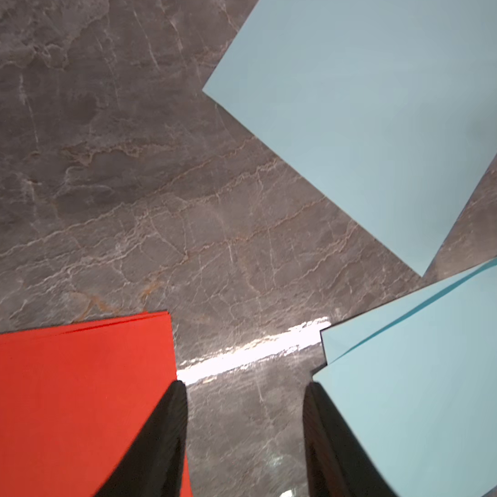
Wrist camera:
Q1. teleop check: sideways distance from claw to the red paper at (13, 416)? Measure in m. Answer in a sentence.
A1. The lateral shift required before the jaws line up with the red paper at (13, 416) is 0.120 m left.

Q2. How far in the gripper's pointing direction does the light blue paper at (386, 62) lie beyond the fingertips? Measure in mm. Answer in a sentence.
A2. The remaining forward travel before the fingers are even with the light blue paper at (386, 62) is 146 mm.

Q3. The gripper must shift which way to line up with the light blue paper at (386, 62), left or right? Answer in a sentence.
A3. In this image, the light blue paper at (386, 62) sits on the gripper's right.

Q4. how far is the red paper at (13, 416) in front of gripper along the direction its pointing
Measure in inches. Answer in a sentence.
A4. Counting only the direction the gripper points, the red paper at (13, 416) is ahead of the jaw tips by 1.5 in.

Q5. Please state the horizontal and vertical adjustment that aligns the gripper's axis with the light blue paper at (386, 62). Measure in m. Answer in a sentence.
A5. In gripper coordinates, pointing the fingers straight at the light blue paper at (386, 62) calls for a shift of 0.089 m right and 0.088 m up.

